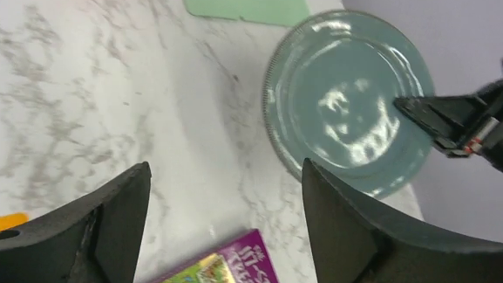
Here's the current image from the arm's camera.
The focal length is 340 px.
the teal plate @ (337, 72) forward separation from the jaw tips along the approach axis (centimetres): 22.3
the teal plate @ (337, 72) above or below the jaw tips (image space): above
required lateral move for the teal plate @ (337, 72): right
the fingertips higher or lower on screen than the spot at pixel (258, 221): higher
